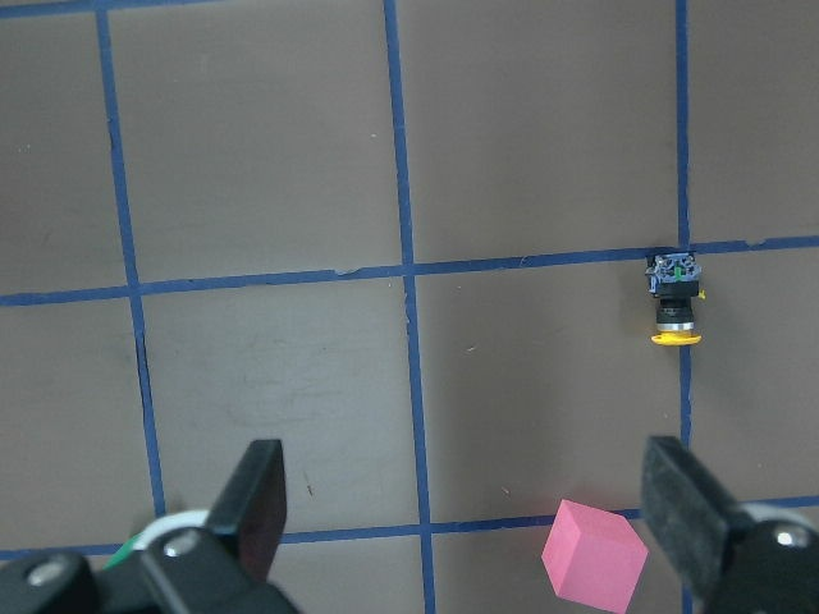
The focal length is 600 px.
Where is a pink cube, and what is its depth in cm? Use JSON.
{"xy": [595, 555], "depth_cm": 47.8}
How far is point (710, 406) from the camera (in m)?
0.534
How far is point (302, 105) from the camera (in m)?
0.498
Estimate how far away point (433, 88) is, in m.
0.497
